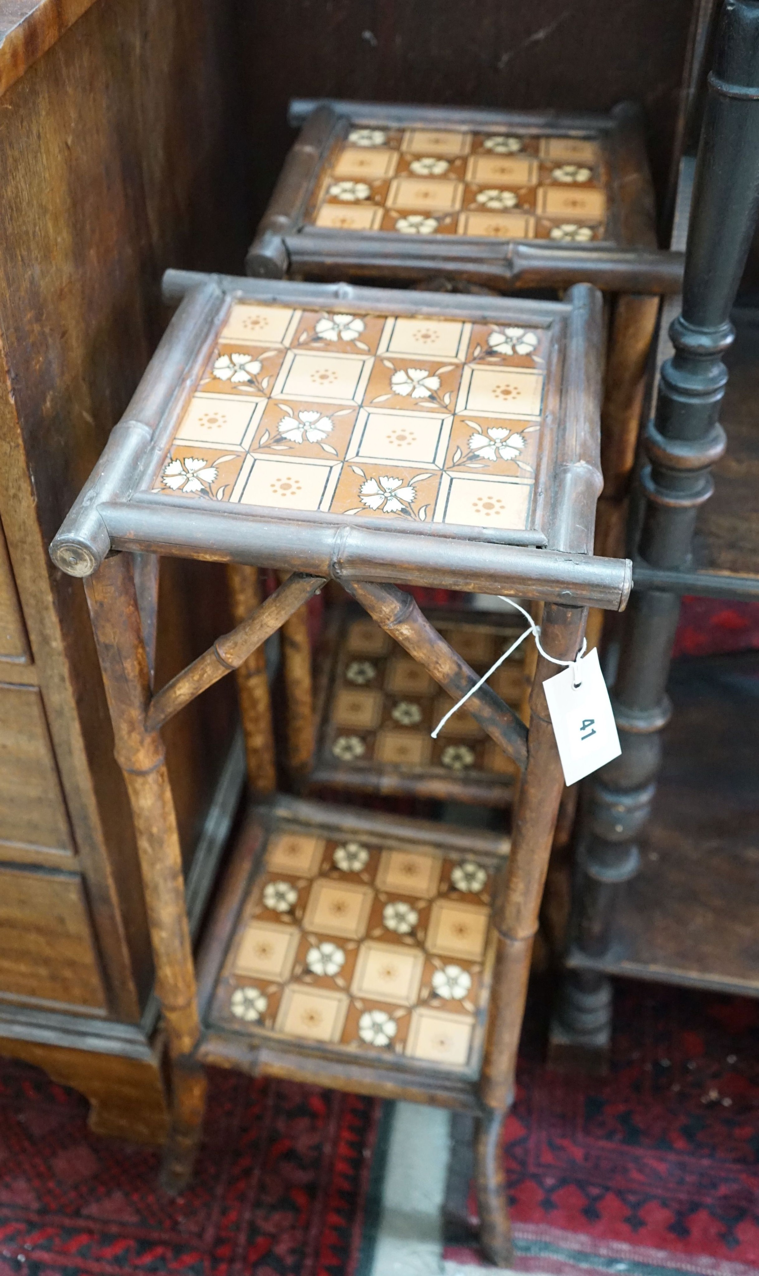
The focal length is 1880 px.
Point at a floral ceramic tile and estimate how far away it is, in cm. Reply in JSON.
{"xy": [364, 417], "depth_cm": 110.9}
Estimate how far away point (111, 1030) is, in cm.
140.2
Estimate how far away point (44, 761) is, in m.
1.239
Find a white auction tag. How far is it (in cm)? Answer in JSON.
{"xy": [582, 717], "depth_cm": 107.1}
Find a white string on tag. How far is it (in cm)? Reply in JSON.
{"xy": [508, 654], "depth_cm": 108.5}
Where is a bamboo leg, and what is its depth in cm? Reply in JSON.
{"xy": [524, 910], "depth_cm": 118.9}
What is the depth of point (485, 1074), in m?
1.294
